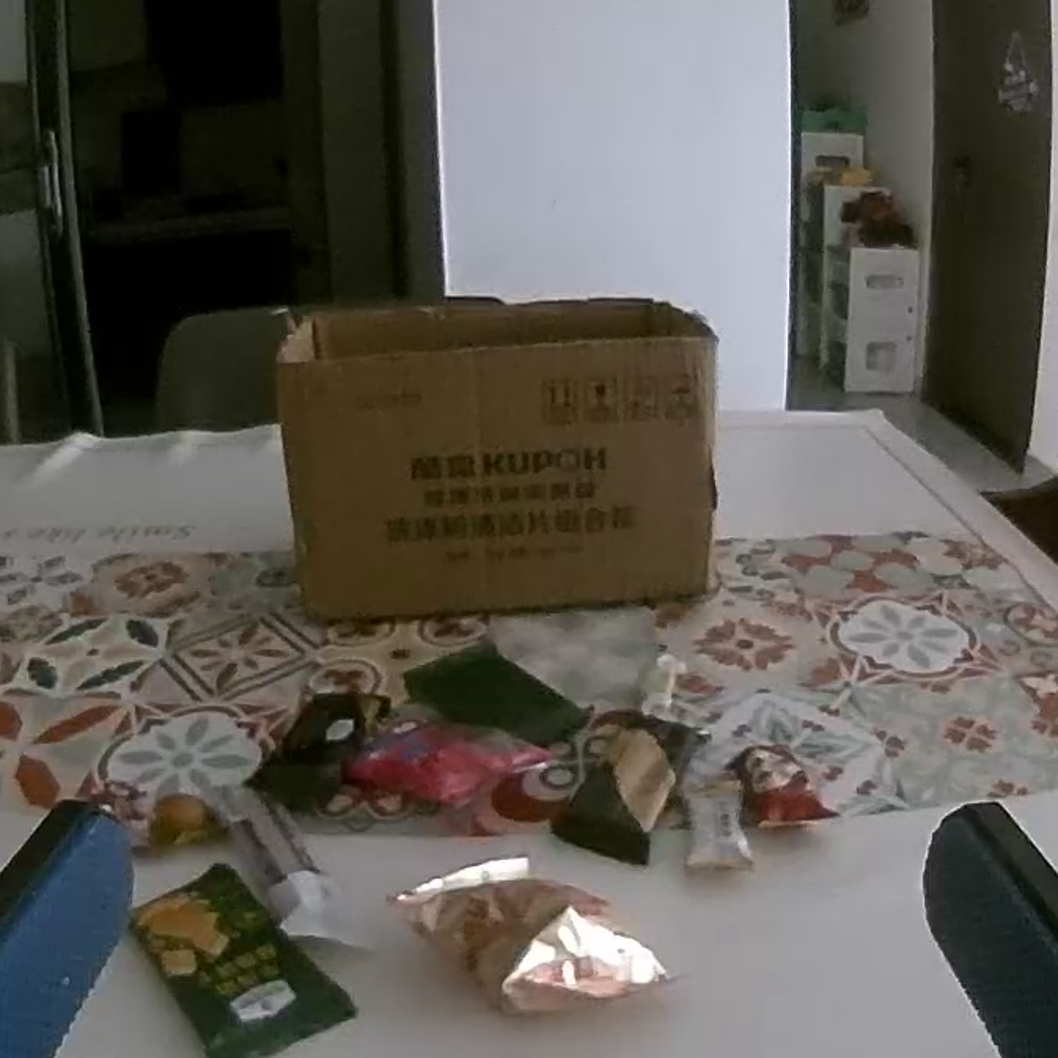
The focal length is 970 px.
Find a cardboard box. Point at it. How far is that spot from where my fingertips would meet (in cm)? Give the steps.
Where the fingertips would meet: at (538, 785), depth ≈ 12.9 cm
Cardboard box: at (527, 453), depth ≈ 50.9 cm
Ahead = object depth - fingertip depth = 50.9 - 12.9 = 38.0 cm
Right of the fingertips ≈ -0.2 cm
Down from the fingertips ≈ -7.0 cm
Distance = sqrt(ahead^2 + right^2 + down^2) = sqrt(38.0^2 + (-0.2)^2 + (-7.0)^2) = 38.6 cm
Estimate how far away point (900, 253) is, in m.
3.504
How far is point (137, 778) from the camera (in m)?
0.405
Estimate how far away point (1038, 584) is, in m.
0.549
